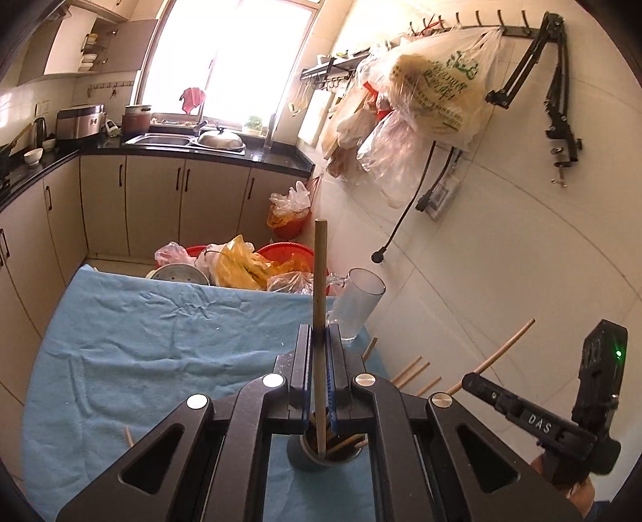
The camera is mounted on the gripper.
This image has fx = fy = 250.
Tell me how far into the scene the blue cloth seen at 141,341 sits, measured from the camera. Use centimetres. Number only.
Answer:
33.6
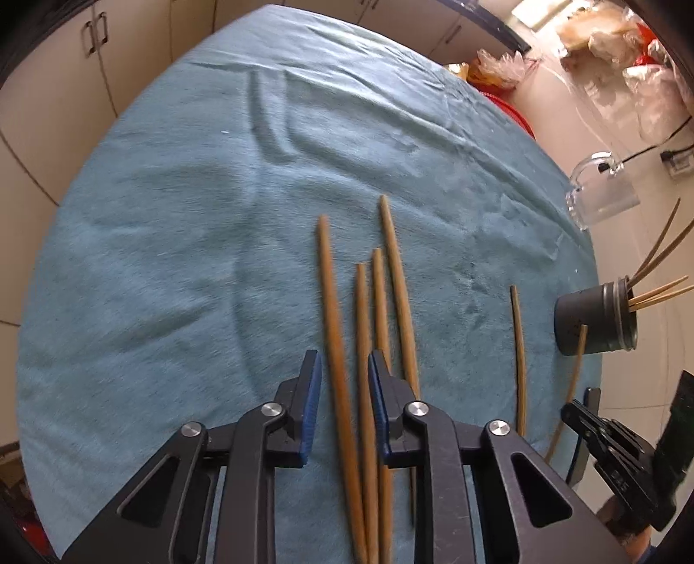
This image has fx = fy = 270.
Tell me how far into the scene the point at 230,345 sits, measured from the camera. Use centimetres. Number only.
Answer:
12.4
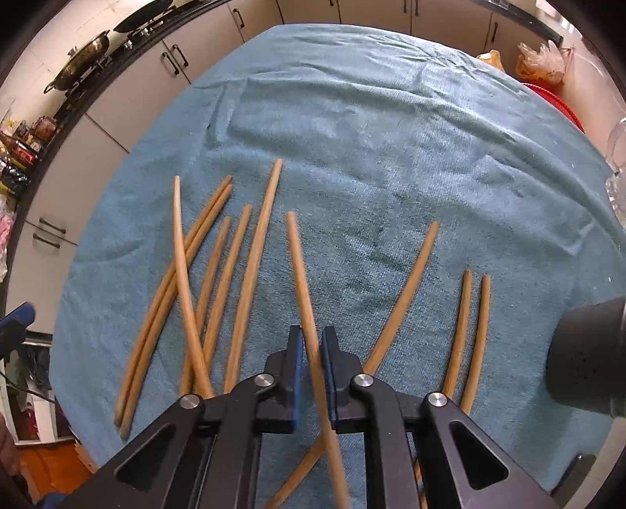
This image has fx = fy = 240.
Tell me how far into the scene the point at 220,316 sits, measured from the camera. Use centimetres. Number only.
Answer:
13.9
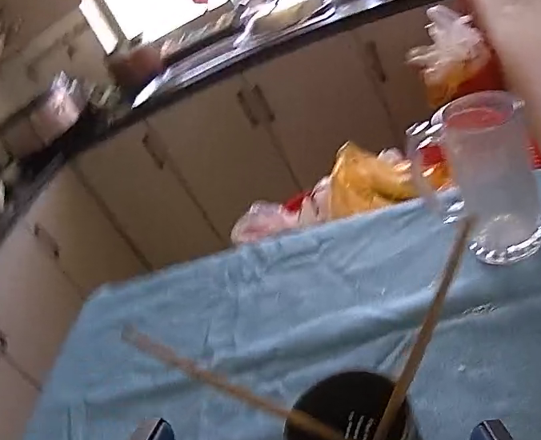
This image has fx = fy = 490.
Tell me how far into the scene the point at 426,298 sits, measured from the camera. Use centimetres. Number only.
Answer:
45.3
